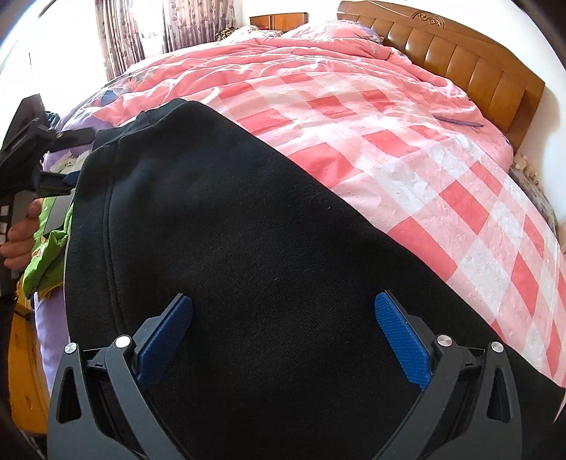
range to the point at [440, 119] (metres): 0.519
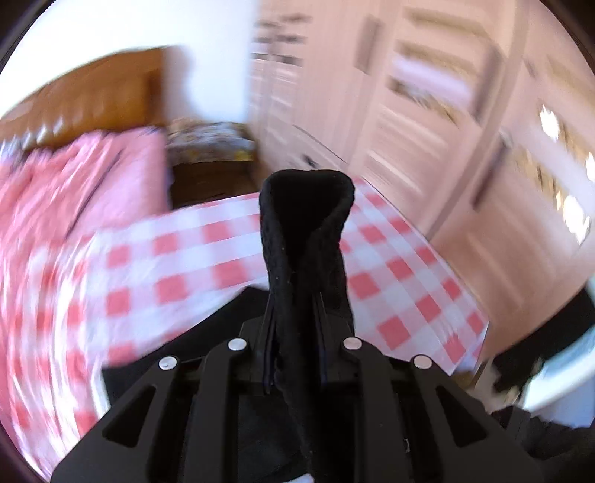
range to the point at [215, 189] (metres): 1.528
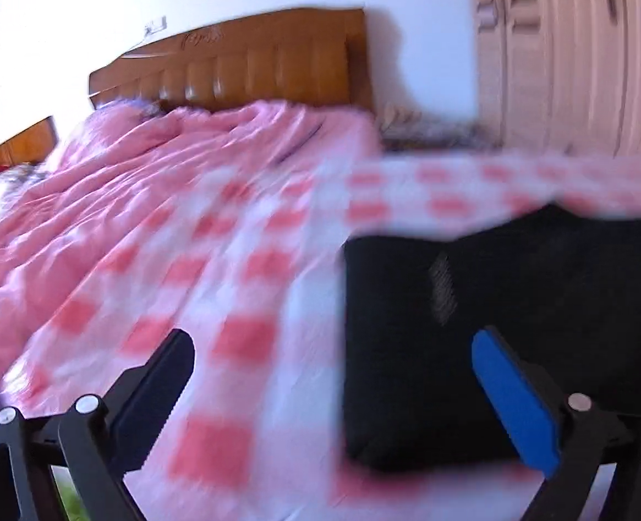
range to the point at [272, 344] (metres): 0.285
